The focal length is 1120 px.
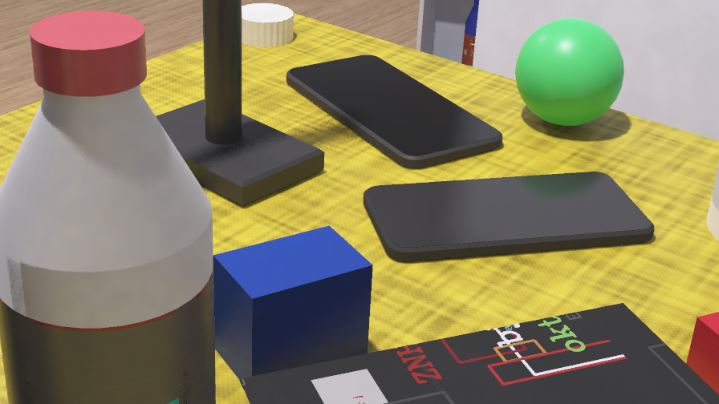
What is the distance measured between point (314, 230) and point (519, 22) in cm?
70.7

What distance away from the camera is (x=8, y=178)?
0.312 meters

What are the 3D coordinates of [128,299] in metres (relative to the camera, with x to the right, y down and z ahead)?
(-0.063, 0.027, 0.306)

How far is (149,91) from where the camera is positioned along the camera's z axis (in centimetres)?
72.5

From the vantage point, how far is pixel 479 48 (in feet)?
3.869

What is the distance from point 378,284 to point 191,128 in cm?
17.2

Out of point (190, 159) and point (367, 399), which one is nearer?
point (367, 399)

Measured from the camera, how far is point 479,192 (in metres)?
0.606

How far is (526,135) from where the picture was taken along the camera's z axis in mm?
693

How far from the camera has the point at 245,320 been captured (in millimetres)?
446

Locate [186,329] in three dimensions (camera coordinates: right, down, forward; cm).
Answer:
(-5.0, 3.7, 32.4)

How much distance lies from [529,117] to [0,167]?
32.4 cm

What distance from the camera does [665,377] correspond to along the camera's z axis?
45.4 centimetres

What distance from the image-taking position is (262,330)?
0.446 metres

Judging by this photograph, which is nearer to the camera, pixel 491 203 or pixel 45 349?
pixel 45 349

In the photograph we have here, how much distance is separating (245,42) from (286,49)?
30 millimetres

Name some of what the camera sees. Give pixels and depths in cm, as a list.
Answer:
- block (291, 302): 44.7 cm
- bottle (103, 234): 29.9 cm
- cap (266, 25): 79.7 cm
- ball (570, 71): 66.6 cm
